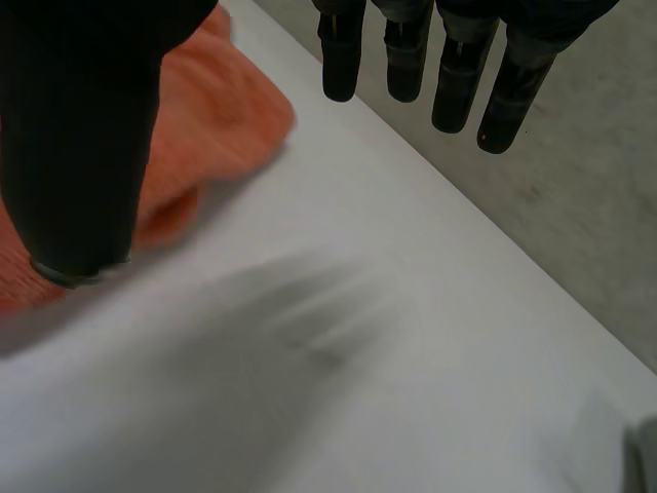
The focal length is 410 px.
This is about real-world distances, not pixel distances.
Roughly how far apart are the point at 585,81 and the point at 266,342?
1.904 feet

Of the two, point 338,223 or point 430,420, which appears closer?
point 430,420

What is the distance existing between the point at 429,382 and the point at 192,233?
189mm

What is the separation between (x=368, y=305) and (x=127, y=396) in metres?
0.18

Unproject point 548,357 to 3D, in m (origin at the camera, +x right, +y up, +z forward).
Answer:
(0.227, -0.116, 0.408)

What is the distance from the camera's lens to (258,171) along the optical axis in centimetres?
35.6

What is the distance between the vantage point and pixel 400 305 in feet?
1.08

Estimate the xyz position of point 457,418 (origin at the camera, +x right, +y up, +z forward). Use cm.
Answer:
(8.9, -11.7, 27.0)

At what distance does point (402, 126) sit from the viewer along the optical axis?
72.1cm

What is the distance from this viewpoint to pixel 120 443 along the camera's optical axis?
158 mm

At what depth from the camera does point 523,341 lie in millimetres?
402

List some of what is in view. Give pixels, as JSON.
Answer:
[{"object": "orange towel", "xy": [222, 129]}]

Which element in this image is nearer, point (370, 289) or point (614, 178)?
point (370, 289)

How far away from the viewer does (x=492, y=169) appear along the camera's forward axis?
64.5 centimetres

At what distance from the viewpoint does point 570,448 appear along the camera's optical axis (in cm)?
31.5

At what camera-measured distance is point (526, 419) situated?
310mm

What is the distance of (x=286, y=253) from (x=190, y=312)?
0.317 feet

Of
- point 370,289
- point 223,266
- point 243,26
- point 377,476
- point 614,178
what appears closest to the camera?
point 377,476
